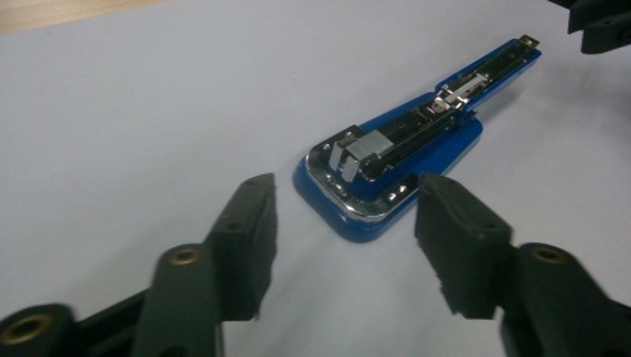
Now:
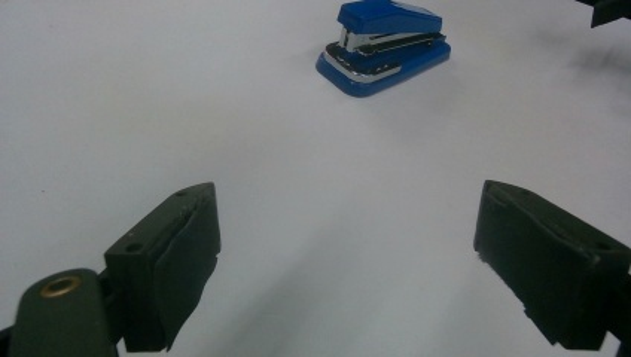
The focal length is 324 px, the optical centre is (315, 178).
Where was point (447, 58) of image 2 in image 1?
[480, 141]
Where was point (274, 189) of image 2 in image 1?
out of view
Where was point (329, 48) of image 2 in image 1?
[315, 157]
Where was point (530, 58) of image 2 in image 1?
[582, 128]
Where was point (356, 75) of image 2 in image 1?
[362, 215]
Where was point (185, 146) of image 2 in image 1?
out of view
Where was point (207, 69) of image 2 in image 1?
[119, 203]
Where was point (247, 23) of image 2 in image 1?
[193, 95]
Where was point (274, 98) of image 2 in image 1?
hidden
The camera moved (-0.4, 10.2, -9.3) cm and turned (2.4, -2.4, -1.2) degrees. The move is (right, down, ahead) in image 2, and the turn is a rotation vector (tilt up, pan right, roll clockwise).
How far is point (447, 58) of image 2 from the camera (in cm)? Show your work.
In image 1: (480, 141)
Lens distortion: small
Without the rotation = (480, 141) rotated by (-2.4, 2.4, 1.2) degrees = (497, 158)
Disparity in y = 158 - 58 = 100 px
Pixels from centre = 158 - 178 = -20 px
Depth = (focal length * move down - pixels from centre * move ahead) / disparity = (324 * 10.2 - (-20) * (-9.3)) / 100 = (3304.8 - 186) / 100 = 3118.8 / 100 = 31.2 cm
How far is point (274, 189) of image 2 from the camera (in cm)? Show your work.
In image 1: out of view, so can't triangulate
Estimated depth: about 18.4 cm
